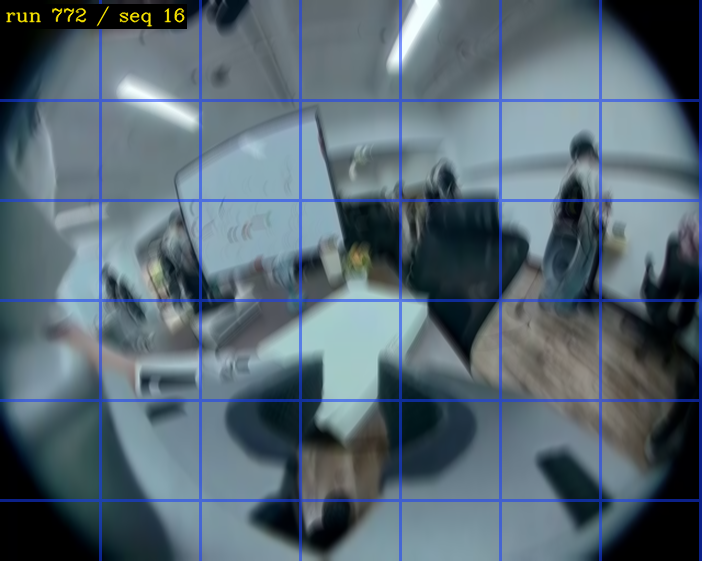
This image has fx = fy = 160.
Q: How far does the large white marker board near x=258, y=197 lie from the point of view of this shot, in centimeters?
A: 93.3
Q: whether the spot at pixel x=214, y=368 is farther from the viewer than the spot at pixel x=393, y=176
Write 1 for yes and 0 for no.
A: 0
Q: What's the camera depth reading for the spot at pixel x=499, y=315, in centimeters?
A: 128.7
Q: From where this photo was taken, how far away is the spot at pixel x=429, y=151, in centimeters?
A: 301.4
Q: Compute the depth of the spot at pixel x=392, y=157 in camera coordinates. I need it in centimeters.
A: 363.2
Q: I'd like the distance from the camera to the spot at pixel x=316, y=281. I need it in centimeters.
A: 80.6
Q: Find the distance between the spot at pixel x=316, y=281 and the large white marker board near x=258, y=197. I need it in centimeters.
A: 69.8
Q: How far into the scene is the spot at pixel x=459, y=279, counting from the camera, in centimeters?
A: 59.3
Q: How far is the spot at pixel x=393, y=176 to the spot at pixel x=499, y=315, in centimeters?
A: 399.5
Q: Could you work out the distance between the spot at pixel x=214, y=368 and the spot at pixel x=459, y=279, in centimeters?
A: 74.2
